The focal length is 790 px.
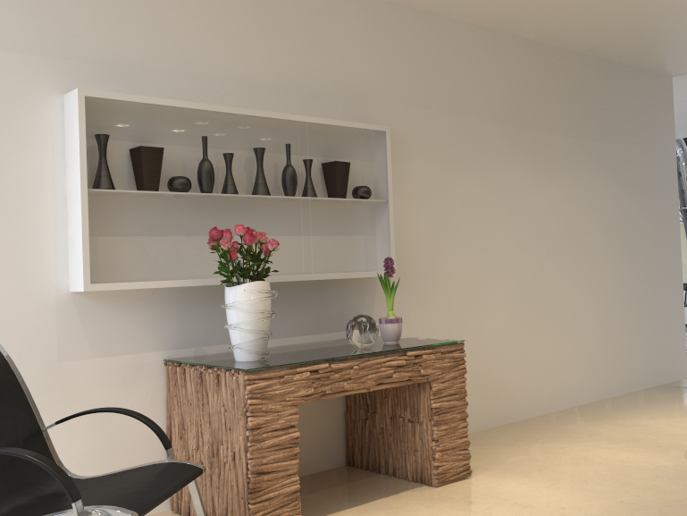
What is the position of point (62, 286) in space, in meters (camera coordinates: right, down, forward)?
(-1.30, 0.13, 3.75)

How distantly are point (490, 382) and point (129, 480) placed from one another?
3.28 meters

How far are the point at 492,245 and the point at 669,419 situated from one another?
69.7 inches

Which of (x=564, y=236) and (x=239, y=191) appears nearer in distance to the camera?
(x=239, y=191)

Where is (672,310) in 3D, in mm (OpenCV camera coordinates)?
(3087, 496, 7292)

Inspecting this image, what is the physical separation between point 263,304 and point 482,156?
254 cm

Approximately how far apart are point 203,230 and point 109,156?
58 centimetres

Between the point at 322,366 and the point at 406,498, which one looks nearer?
the point at 322,366

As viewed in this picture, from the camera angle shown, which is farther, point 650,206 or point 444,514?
point 650,206

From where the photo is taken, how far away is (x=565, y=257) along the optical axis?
6.26m

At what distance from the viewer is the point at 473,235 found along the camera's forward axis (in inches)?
219

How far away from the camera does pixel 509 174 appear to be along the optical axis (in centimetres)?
585

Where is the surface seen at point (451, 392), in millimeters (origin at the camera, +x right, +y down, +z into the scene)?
(583, 722, 4252)

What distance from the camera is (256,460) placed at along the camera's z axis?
347cm

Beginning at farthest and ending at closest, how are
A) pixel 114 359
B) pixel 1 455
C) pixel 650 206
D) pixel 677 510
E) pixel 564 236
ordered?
1. pixel 650 206
2. pixel 564 236
3. pixel 114 359
4. pixel 677 510
5. pixel 1 455

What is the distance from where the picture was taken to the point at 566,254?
6.27 meters

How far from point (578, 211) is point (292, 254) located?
3012mm

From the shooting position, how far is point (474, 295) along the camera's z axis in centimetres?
555

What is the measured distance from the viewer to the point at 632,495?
3832 mm

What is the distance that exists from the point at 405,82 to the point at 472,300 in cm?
157

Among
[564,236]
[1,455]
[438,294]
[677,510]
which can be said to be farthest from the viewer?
[564,236]

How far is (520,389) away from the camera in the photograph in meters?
5.83

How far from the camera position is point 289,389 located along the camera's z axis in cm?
359
